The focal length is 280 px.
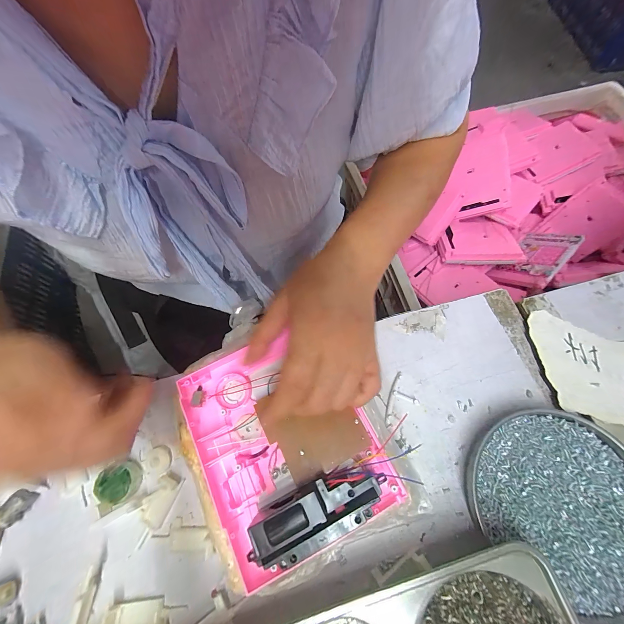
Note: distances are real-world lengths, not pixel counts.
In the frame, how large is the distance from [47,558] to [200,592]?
0.462ft

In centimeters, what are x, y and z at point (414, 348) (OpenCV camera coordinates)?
(10.7, 3.7, 29.0)

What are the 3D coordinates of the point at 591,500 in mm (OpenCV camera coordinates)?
(226, 152, 225)

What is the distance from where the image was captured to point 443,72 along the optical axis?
0.21 metres

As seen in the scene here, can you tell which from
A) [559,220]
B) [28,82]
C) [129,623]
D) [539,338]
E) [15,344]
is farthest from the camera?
[559,220]

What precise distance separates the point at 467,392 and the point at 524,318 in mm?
103

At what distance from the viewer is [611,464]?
22.9cm

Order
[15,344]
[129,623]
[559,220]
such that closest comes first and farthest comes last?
1. [15,344]
2. [129,623]
3. [559,220]

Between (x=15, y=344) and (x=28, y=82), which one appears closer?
(x=28, y=82)

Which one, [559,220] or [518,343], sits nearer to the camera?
[518,343]

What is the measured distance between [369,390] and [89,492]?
0.896ft

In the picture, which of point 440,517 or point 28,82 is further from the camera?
point 440,517

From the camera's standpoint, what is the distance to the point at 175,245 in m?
0.22

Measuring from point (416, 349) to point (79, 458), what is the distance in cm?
27.4

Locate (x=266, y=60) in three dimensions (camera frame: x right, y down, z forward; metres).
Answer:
(-0.027, -0.147, 0.163)

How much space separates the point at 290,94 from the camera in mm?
182

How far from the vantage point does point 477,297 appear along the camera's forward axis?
12.09 inches

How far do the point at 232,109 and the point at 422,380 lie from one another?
273 millimetres

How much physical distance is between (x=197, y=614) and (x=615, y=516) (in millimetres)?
336

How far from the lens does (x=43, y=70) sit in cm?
13.3

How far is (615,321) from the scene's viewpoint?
0.923ft

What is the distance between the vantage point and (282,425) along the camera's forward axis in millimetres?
233

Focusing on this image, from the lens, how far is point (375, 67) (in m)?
0.19
